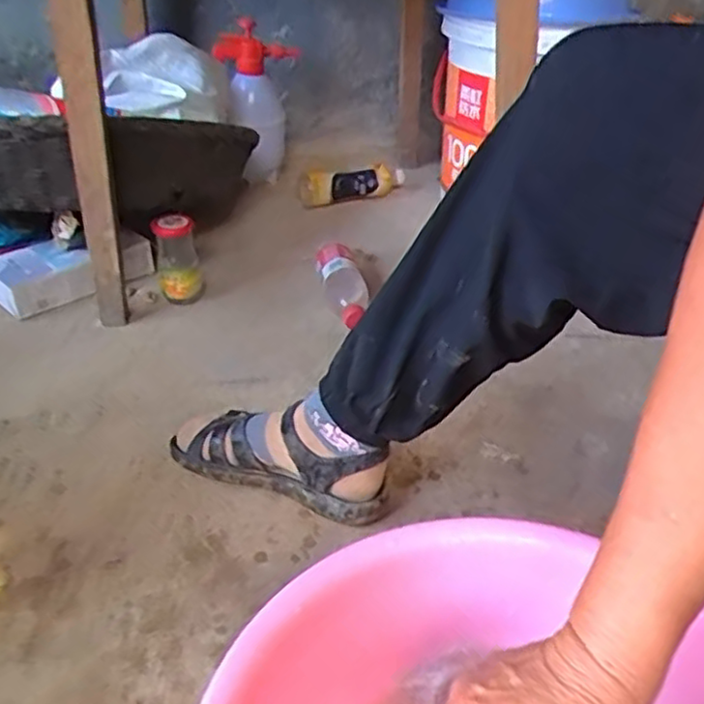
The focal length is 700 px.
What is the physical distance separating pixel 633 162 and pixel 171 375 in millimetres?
619

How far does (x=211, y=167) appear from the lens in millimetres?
1107

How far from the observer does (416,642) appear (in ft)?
1.739

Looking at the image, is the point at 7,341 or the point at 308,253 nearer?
the point at 7,341

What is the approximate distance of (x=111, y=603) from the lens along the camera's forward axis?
60.8 cm

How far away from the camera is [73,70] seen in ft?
3.002

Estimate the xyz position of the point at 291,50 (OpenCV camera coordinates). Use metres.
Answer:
(-0.125, -0.622, 1.449)

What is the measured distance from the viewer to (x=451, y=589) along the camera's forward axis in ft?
1.765

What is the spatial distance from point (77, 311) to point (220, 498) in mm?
431

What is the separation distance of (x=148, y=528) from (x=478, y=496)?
12.99 inches

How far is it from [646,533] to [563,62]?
308mm

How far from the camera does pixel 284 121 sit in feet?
4.734

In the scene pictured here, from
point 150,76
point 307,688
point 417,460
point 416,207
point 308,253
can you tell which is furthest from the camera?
point 416,207

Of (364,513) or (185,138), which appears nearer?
(364,513)

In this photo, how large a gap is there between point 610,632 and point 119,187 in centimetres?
79.8

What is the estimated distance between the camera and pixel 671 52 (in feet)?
1.393

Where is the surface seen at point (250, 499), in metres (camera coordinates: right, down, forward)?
(-0.104, 0.151, 0.720)

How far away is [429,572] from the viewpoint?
1.734 ft

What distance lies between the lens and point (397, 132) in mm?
1541

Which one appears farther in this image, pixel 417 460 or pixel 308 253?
pixel 308 253

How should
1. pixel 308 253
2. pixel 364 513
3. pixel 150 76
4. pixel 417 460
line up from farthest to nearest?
pixel 308 253
pixel 150 76
pixel 417 460
pixel 364 513

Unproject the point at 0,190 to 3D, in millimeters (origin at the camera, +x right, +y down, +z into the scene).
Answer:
(-442, -203, 883)

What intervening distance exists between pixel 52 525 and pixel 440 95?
1.009m
